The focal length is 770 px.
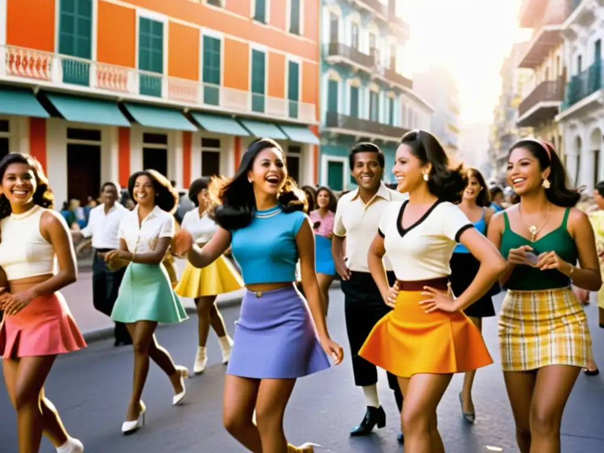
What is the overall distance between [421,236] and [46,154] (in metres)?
19.3

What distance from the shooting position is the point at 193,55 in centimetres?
2633

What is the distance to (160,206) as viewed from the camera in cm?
623

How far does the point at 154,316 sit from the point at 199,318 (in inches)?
81.3

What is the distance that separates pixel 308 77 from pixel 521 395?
3060cm

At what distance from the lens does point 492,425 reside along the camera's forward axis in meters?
5.91

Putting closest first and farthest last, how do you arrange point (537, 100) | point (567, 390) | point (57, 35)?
point (567, 390) → point (57, 35) → point (537, 100)

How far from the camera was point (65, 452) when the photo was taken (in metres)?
4.79

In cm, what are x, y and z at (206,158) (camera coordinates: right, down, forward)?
(-346, -245, 2788)

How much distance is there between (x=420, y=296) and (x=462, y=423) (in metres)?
2.51

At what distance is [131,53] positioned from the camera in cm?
2358

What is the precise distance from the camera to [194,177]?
2684cm

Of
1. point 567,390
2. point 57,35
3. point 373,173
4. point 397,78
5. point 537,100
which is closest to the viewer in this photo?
point 567,390

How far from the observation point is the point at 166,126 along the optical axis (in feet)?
79.5

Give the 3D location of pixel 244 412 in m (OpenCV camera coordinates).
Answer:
(-0.29, 0.94, 3.91)

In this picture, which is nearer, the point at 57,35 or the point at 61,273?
the point at 61,273

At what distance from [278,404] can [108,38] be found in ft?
67.8

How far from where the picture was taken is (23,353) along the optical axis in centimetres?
435

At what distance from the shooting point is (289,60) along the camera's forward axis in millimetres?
32094

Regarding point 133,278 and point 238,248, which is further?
point 133,278

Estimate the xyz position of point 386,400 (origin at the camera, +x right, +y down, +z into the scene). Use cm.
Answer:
(74, 153, 675)

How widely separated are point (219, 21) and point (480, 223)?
22780 millimetres

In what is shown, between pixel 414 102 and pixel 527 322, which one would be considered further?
pixel 414 102
